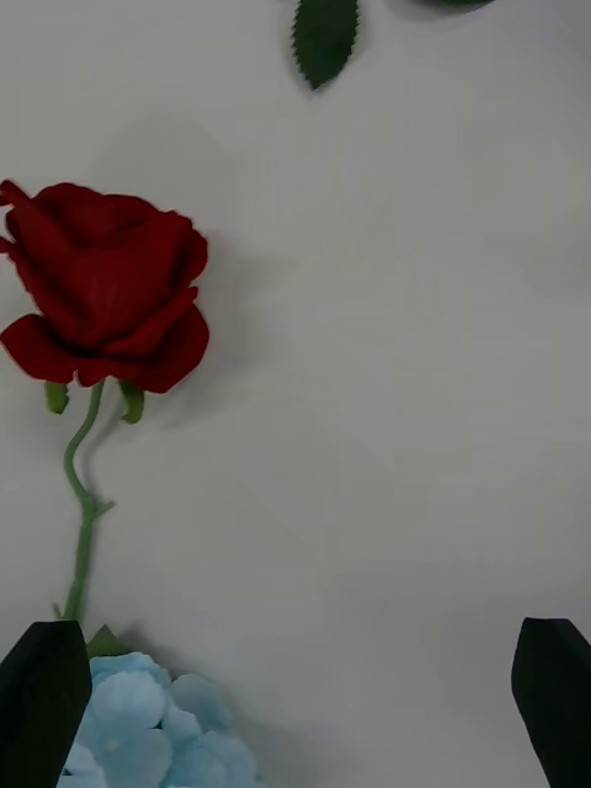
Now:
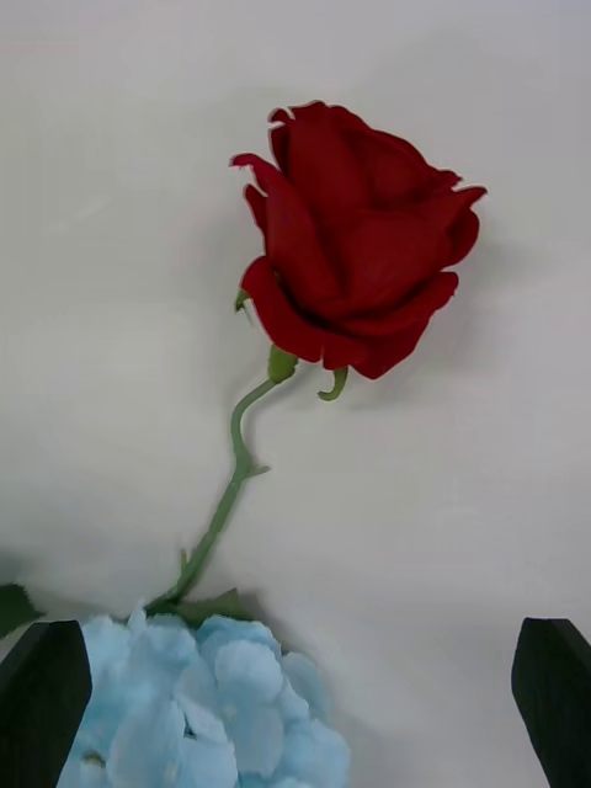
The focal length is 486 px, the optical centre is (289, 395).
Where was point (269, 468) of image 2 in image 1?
[114, 503]
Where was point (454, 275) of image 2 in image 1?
[195, 287]
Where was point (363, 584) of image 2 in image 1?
[228, 586]
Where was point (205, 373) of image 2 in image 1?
[35, 432]
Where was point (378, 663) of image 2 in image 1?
[265, 660]
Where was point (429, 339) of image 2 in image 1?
[215, 348]
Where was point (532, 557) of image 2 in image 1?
[362, 514]
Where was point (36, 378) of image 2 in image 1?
out of view
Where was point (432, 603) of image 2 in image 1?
[293, 585]
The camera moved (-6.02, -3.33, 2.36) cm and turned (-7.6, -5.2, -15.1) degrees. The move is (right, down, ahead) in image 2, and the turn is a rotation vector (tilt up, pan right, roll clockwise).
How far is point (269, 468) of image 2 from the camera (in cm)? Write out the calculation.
Match in image 1: (114, 503)
Lens distortion: small
With the camera's turn undone = (114, 503) rotated by (7.6, 5.2, 15.1) degrees = (151, 394)
Shift in x = 151 - 269 = -118 px
Pixels from centre = 151 - 289 = -138 px
Depth = (focal length × move right - pixels from centre × move ahead) / shift = (486 × (-6.02) - (-138) × 2.36) / (-118) = (-2925.72 - (-325.68)) / (-118) = -2600.04 / (-118) = 22.0 cm
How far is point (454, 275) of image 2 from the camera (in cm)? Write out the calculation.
Match in image 1: (195, 287)
Lens distortion: small
With the camera's turn undone = (195, 287) rotated by (7.6, 5.2, 15.1) degrees = (277, 203)
Shift in x = 277 - 454 = -177 px
Pixels from centre = 277 - 289 = -12 px
Depth = (focal length × move right - pixels from centre × move ahead) / shift = (486 × (-6.02) - (-12) × 2.36) / (-177) = (-2925.72 - (-28.32)) / (-177) = -2897.4 / (-177) = 16.4 cm
